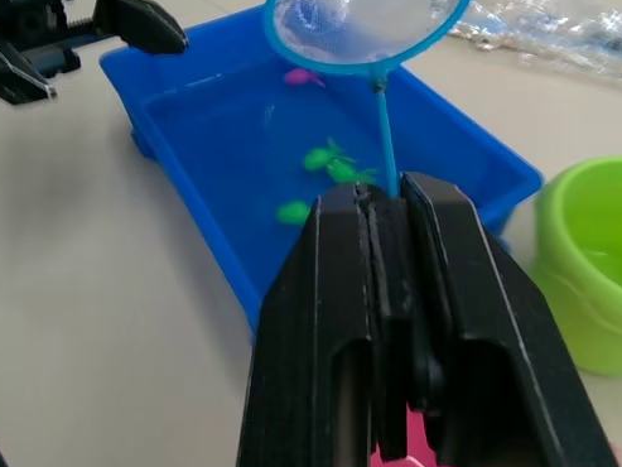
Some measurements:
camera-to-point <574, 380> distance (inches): 2
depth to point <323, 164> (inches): 14
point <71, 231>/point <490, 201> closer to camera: point <490, 201>
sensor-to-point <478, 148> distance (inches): 12
